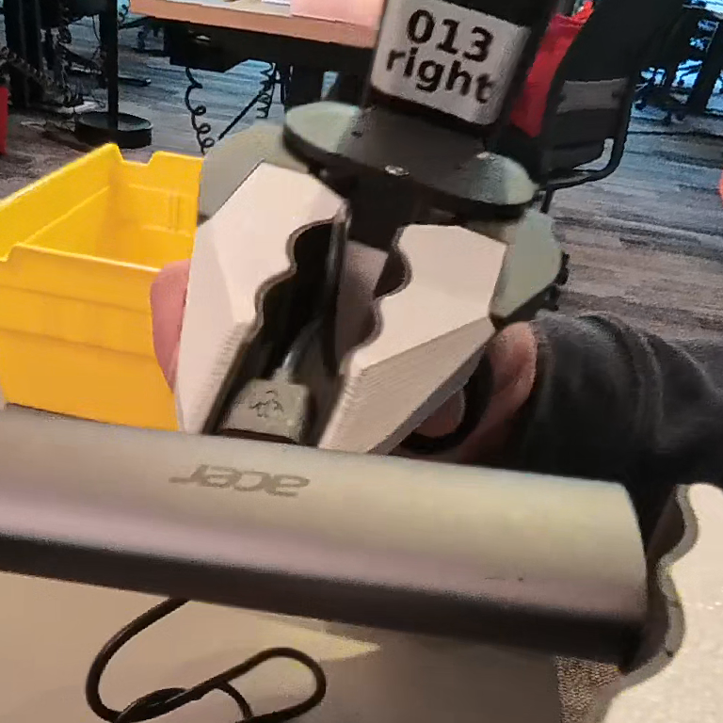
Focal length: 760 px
Q1. So how far away from us is the point at column 263, row 629 in this picture?
A1. The point at column 263, row 629 sits about 12.1 in away.

Q2. Which of these is closer to the viewer: the yellow bin located at column 72, row 289 or the hub located at column 249, row 514?
A2. Looks like the hub.

Q3. Calculate the distance from the hub located at column 249, row 514 to the yellow bin located at column 72, row 289.
A3. roughly 12.5 in

Q4. is the point at column 433, row 48 behind the point at column 573, row 71 depth-wise
A4. Nope.

Q5. How far does the point at column 207, row 33 lie from the point of view of this shot?
A5. 69.5 in.

Q6. What depth would a depth sensor at the camera report for the point at column 550, row 299?
A6. 104.8 in, roughly.

Q7. Report the depth value at the point at column 714, row 600.
A7. It's roughly 3.7 in from the lens.

Q8. How far is the point at column 550, row 299 to the point at column 573, row 71?
A8. I'd say 25.7 in.

